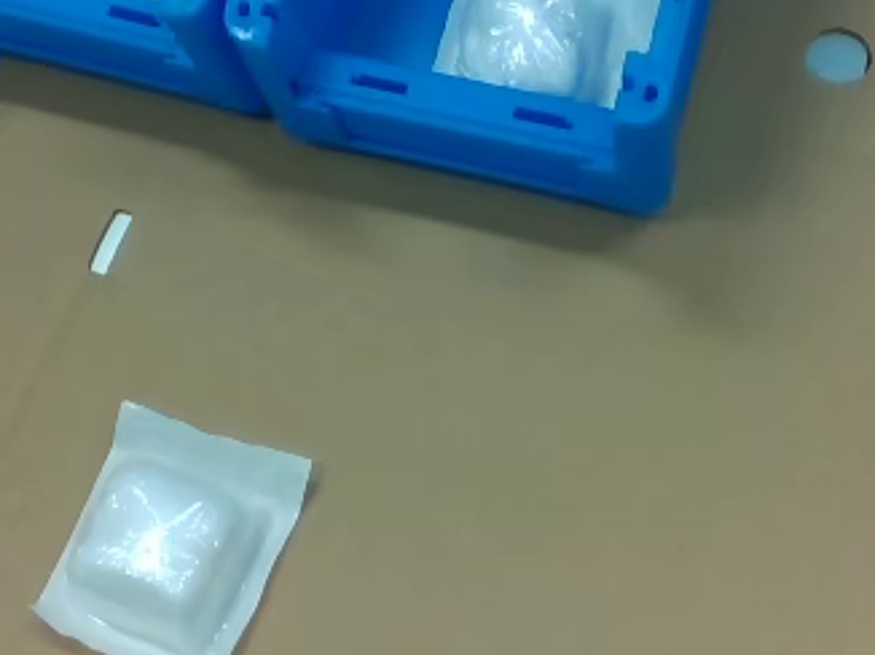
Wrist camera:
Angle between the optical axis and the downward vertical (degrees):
25
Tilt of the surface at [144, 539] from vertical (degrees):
86
